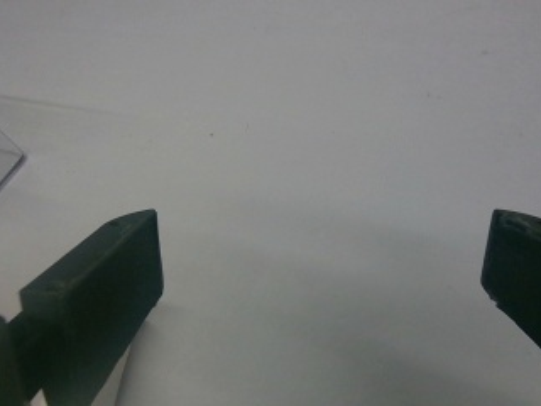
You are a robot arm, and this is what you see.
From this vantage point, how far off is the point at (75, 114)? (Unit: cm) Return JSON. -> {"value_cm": 25.7}
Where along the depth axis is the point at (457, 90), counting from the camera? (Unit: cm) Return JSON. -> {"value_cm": 20.8}
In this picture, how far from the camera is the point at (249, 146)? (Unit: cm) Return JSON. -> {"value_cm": 21.1}
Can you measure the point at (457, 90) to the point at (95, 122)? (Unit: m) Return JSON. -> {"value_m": 0.228}
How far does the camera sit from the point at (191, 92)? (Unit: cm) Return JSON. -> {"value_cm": 24.8}
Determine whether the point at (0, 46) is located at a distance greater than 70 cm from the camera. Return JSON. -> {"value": false}
